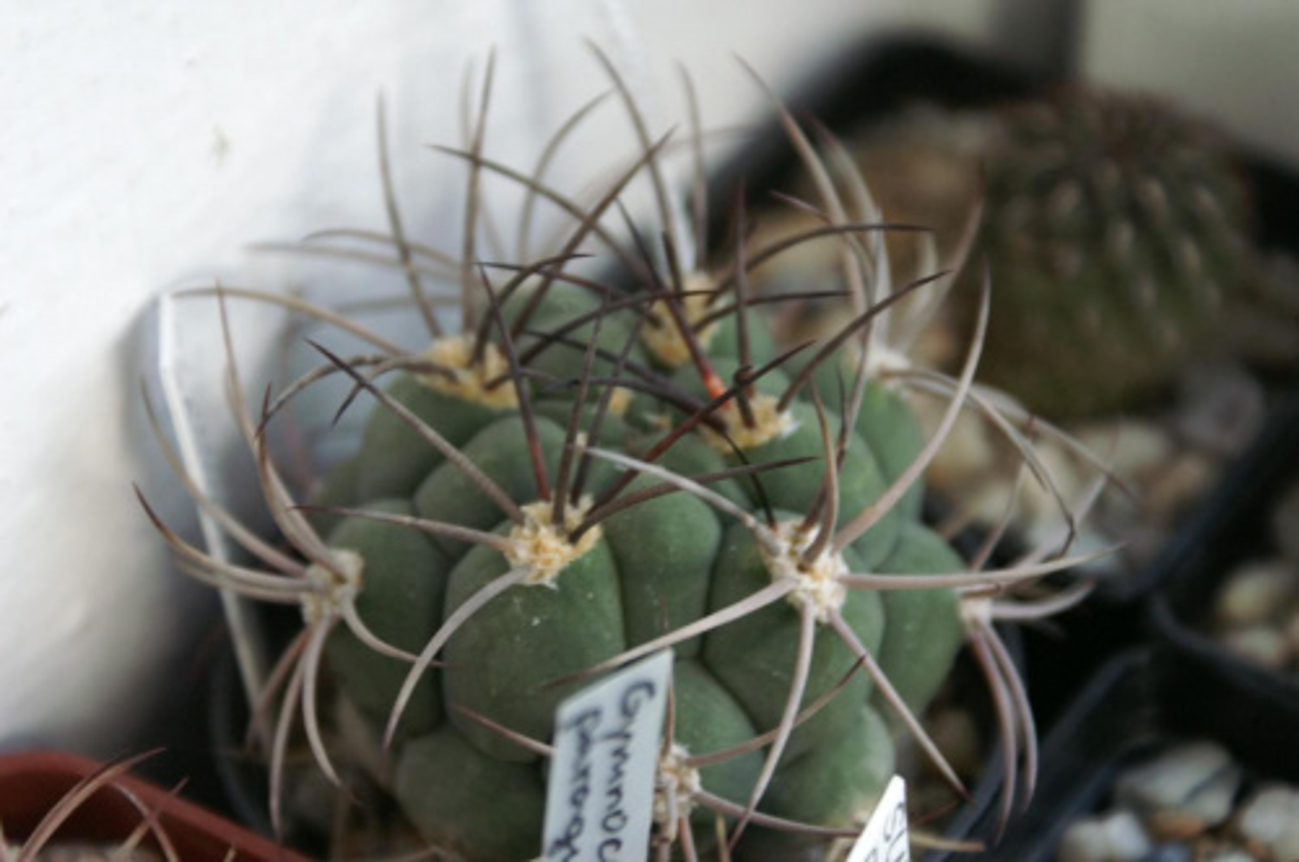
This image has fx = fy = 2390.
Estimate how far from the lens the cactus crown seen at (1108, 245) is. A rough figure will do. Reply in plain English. The depth is 38 cm.
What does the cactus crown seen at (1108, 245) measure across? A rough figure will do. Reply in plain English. Somewhere near 5 cm.
